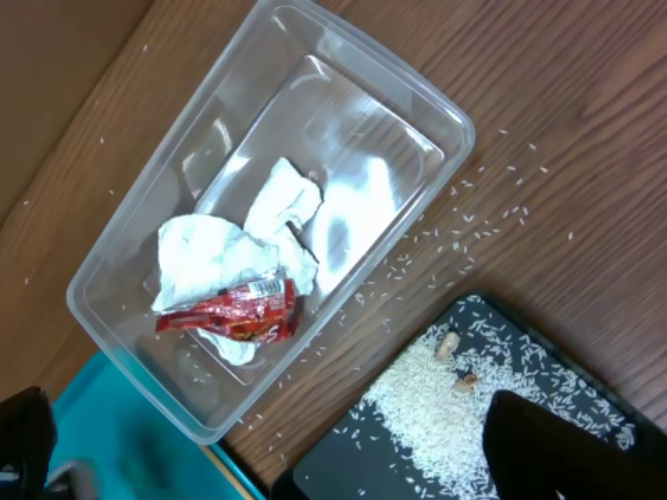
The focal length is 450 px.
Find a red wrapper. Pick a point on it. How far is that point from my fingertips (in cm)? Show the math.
Where the fingertips would meet: pixel (266, 413), depth ~ 9.5 cm
Red wrapper: pixel (248, 314), depth ~ 41.4 cm
Forward = object depth - fingertip depth = 41.4 - 9.5 = 31.9 cm
Right of the fingertips ~ -1.7 cm
Down from the fingertips ~ 2.6 cm
Total distance = sqrt(forward**2 + right**2 + down**2) = sqrt(31.9**2 + (-1.7)**2 + 2.6**2) = 32.1 cm
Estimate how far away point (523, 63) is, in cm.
35.7
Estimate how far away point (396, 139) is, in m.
0.392
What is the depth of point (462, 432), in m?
0.384
